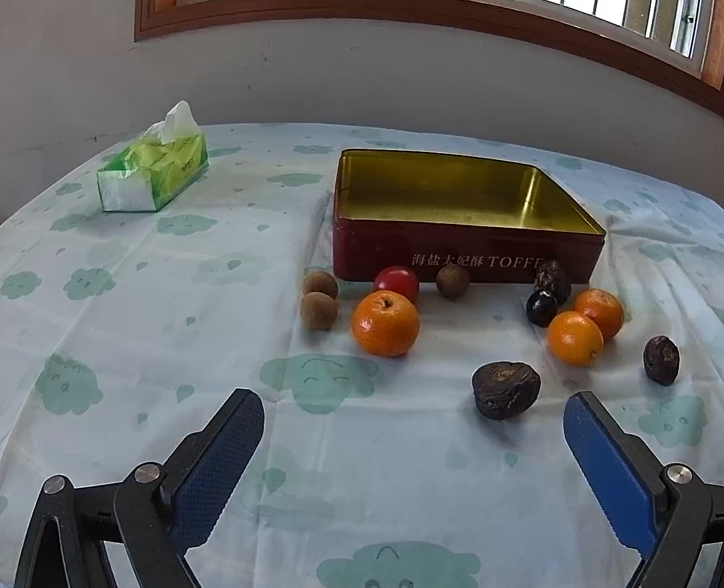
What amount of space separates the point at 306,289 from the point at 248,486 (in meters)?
0.137

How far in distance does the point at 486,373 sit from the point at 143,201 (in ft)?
1.284

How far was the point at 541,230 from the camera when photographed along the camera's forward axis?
0.270m

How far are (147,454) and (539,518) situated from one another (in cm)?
20.2

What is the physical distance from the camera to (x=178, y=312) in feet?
0.838

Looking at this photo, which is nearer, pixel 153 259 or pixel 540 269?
pixel 540 269

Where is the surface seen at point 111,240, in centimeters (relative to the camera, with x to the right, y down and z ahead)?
(-26.5, -5.3, 33.1)

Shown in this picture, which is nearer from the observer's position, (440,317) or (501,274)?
(440,317)

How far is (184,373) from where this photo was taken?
0.698ft

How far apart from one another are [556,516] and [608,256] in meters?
0.299

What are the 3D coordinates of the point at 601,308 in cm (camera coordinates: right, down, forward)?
(17.2, 1.1, 23.3)

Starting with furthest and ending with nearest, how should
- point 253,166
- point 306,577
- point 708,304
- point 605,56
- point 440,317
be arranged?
point 605,56
point 253,166
point 708,304
point 440,317
point 306,577

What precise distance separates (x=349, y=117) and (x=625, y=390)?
0.744 meters

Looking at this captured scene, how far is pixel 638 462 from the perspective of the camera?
63mm

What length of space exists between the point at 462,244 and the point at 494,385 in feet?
0.406

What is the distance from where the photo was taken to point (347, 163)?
0.403 meters

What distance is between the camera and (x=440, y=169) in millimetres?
417

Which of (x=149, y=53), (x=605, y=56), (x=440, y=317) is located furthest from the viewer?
(x=149, y=53)

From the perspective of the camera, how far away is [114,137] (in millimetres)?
823

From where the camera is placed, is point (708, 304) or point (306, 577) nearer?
point (306, 577)

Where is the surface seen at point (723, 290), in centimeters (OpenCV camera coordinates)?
(43.9, -0.1, 30.5)

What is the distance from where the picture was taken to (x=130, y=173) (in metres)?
0.353

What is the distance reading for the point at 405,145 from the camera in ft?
1.929
